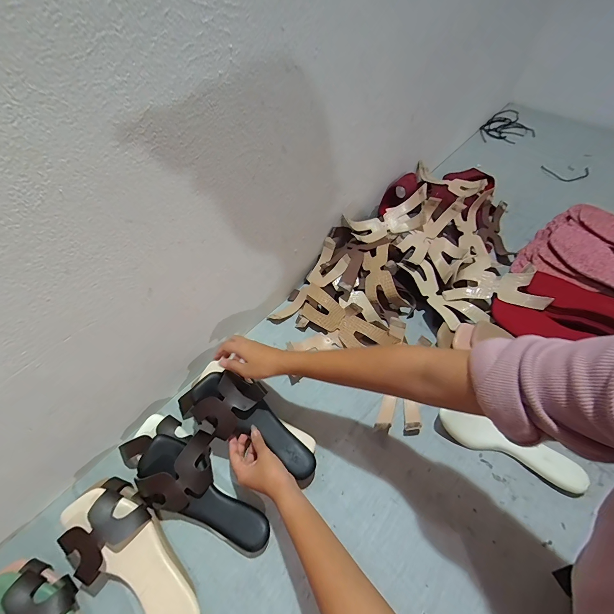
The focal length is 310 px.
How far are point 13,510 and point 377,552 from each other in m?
0.56

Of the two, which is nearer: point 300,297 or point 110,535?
point 110,535

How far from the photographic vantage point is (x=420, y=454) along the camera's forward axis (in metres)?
0.52

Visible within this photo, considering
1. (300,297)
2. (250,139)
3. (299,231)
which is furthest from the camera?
(300,297)

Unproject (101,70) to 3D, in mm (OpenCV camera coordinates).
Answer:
(-175, -202, 265)

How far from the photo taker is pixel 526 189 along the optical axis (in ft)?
3.26

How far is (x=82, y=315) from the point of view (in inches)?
14.85

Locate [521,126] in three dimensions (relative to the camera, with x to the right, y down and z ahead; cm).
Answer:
(69.8, -58.9, 101.4)

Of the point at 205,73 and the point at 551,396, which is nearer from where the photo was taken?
the point at 551,396

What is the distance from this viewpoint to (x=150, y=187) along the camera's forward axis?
1.154 ft

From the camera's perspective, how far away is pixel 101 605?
0.44m

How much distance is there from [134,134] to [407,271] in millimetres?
530

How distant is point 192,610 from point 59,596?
0.18 metres

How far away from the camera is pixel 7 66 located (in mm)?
226

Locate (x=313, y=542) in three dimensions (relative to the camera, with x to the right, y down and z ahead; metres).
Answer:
(0.008, 0.274, 0.362)

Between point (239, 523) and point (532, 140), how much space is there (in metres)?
1.30

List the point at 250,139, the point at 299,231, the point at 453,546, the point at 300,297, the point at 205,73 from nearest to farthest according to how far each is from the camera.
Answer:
the point at 205,73 → the point at 250,139 → the point at 453,546 → the point at 299,231 → the point at 300,297

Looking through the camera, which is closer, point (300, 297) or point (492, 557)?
point (492, 557)

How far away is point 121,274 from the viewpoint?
0.39m

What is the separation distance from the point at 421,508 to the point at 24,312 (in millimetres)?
585

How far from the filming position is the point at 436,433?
539mm

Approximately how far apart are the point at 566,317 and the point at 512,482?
0.32 metres

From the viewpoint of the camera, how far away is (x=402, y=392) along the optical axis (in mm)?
371
